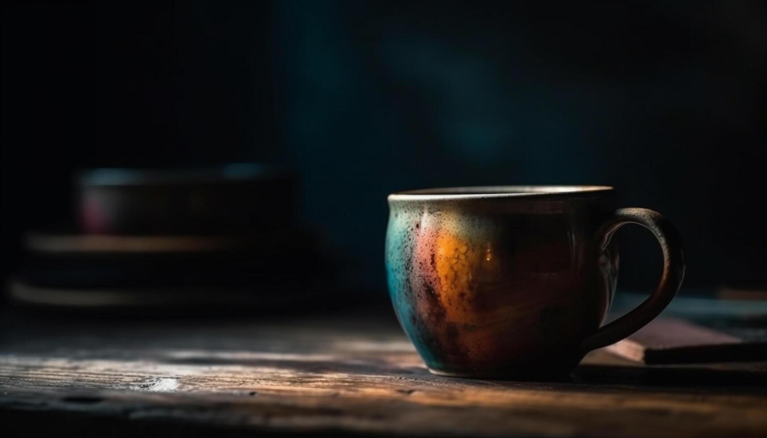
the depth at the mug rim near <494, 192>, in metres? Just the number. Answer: 0.658
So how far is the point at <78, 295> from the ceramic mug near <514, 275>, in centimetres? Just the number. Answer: 31.2
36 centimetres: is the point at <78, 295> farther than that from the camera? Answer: yes
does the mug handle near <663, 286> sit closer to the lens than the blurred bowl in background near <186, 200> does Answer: yes
